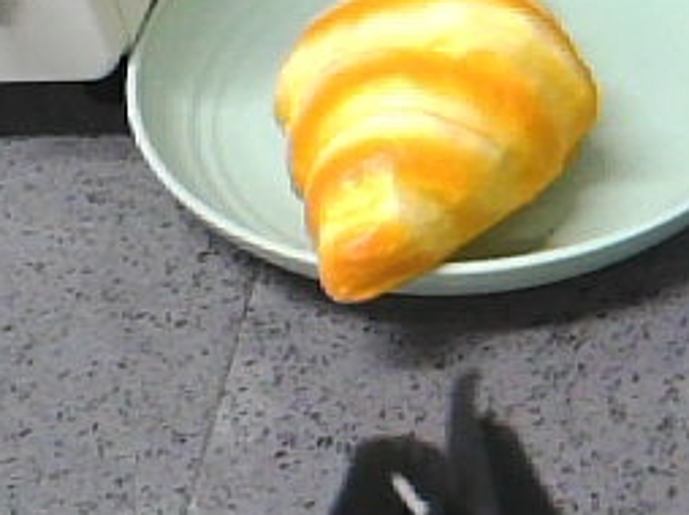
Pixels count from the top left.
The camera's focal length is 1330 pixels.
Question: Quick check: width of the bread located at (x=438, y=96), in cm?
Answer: 7.7 centimeters

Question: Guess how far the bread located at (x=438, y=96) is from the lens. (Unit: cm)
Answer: 31.3 centimeters

